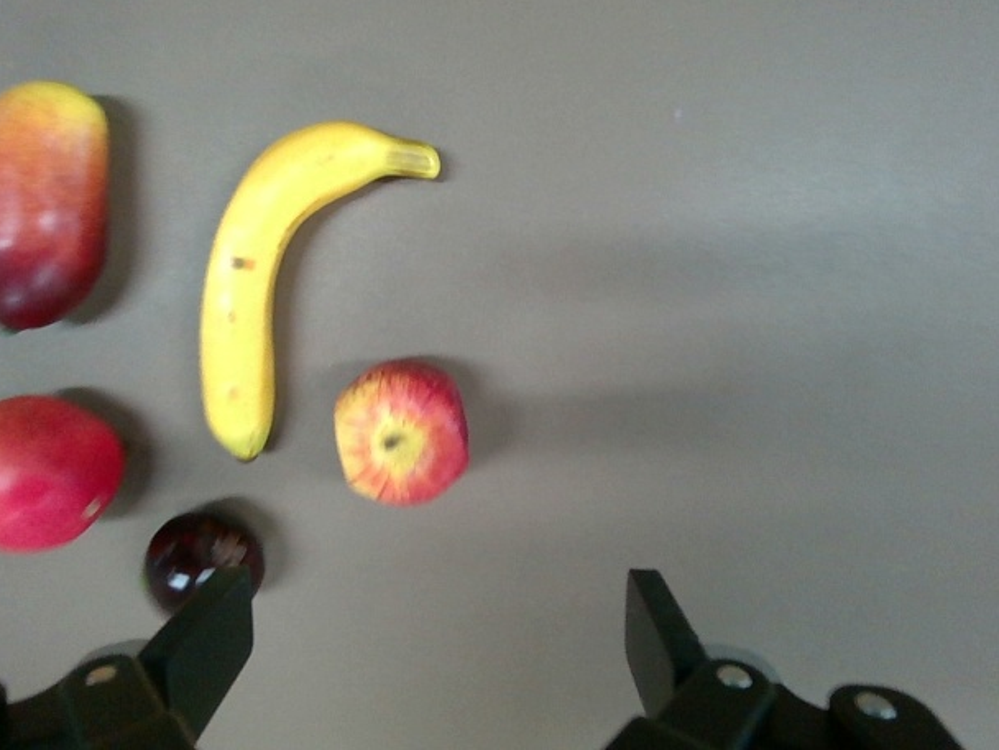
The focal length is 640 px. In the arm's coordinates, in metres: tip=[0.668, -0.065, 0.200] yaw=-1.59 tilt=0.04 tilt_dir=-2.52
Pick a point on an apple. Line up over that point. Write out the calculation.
Apple: pixel (401, 436)
Spot straight below the gripper: (450, 459)
Offset right in the image ≈ -0.022 m
Offset up in the image ≈ 0.012 m
Image right, in the arm's axes = (cos(yaw), sin(yaw)) = (cos(-1.59), sin(-1.59)) = (-0.019, -1.000)
Image up, in the arm's axes = (-sin(yaw), cos(yaw)) = (1.000, -0.019)
Move = offset right × image right + offset up × image up = -0.022 × (-0.019, -1.000) + 0.012 × (1.000, -0.019) = (0.012, 0.022) m
New position = tip + move = (0.668, -0.065) + (0.012, 0.022) = (0.680, -0.043) m
Distance to move = √(0.012² + 0.022²) = 0.025 m
Lined up before moving (within 0.02 m)? 0.025 ≥ 0.02, so no
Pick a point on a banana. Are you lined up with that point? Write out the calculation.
Banana: pixel (317, 165)
Spot straight below the gripper: (450, 459)
Offset right in the image ≈ -0.061 m
Offset up in the image ≈ 0.141 m
Image right, in the arm's axes = (cos(yaw), sin(yaw)) = (cos(-1.59), sin(-1.59)) = (-0.019, -1.000)
Image up, in the arm's axes = (-sin(yaw), cos(yaw)) = (1.000, -0.019)
Move = offset right × image right + offset up × image up = -0.061 × (-0.019, -1.000) + 0.141 × (1.000, -0.019) = (0.142, 0.058) m
New position = tip + move = (0.668, -0.065) + (0.142, 0.058) = (0.810, -0.007) m
Distance to move = √(0.142² + 0.058²) = 0.153 m
Lined up (within 0.02 m)? 0.153 ≥ 0.02, so no
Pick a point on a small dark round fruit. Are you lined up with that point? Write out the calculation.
Small dark round fruit: pixel (197, 543)
Spot straight below the gripper: (450, 459)
Offset right in the image ≈ -0.131 m
Offset up in the image ≈ -0.047 m
Image right, in the arm's axes = (cos(yaw), sin(yaw)) = (cos(-1.59), sin(-1.59)) = (-0.019, -1.000)
Image up, in the arm's axes = (-sin(yaw), cos(yaw)) = (1.000, -0.019)
Move = offset right × image right + offset up × image up = -0.131 × (-0.019, -1.000) + (-0.047) × (1.000, -0.019) = (-0.045, 0.132) m
New position = tip + move = (0.668, -0.065) + (-0.045, 0.132) = (0.623, 0.067) m
Distance to move = √((-0.045)² + 0.132²) = 0.139 m
Lined up (within 0.02 m)? 0.139 ≥ 0.02, so no
